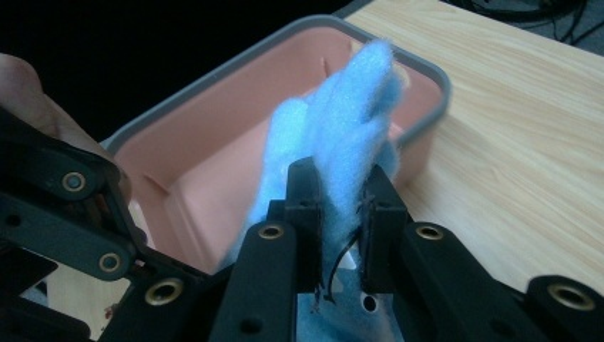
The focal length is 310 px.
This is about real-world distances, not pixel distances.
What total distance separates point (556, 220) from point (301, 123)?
0.244 metres

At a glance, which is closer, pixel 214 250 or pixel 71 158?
pixel 71 158

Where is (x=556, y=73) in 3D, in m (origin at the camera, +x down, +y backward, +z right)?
(-0.102, -0.321, 0.266)

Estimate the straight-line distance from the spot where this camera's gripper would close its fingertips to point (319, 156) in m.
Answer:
0.021

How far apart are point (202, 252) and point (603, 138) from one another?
37.4cm

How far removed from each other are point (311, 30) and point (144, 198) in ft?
0.810

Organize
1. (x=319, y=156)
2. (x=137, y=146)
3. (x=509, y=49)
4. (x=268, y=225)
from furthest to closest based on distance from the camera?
(x=509, y=49) > (x=137, y=146) > (x=319, y=156) > (x=268, y=225)

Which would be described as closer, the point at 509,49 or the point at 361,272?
the point at 361,272

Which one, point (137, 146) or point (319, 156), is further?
point (137, 146)

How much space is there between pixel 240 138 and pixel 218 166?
1.65 inches

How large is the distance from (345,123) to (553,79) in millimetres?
347

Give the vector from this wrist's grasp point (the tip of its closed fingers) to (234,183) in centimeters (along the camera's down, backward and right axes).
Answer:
(0.7, -22.1, -8.1)

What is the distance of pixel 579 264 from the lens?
220mm

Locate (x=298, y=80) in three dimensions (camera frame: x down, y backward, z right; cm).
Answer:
(-10.8, -37.0, -0.4)

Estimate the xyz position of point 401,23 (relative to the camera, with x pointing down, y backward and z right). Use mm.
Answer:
(-204, -428, 138)

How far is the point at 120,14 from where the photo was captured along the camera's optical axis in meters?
0.423

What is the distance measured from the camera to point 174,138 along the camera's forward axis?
325 mm

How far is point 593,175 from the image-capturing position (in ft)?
0.831

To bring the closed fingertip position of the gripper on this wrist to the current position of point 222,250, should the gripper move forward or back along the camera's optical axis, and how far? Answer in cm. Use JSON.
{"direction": "forward", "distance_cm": 17.9}

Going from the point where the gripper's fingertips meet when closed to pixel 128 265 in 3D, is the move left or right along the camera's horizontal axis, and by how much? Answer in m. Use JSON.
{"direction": "left", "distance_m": 0.056}

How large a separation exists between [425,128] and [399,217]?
16.5 centimetres

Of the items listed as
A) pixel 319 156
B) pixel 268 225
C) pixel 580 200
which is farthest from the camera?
pixel 580 200

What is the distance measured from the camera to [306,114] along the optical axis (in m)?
0.110

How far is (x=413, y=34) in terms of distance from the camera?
0.407 metres

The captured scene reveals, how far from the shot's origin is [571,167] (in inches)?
10.27

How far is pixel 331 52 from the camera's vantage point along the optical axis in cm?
34.8

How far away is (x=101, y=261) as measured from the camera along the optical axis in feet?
0.268
